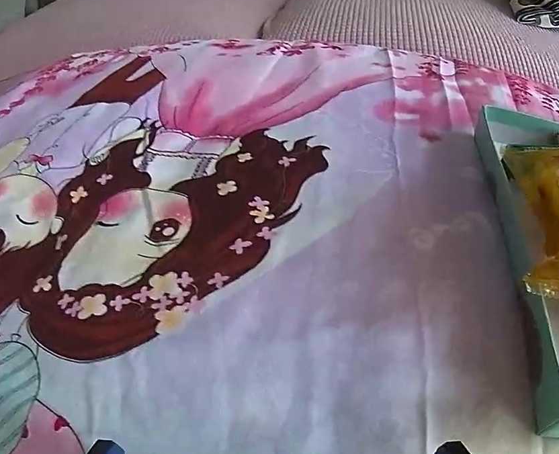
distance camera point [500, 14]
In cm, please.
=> 50.3 centimetres or so.
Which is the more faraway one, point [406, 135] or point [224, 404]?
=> It's point [406, 135].
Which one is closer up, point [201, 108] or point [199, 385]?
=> Point [199, 385] sits closer.
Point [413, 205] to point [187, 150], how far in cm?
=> About 16.0 centimetres apart.
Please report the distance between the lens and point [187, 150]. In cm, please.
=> Point [187, 150] sits about 29.3 centimetres away.
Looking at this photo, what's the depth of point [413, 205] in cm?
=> I'd say 24.3 centimetres.
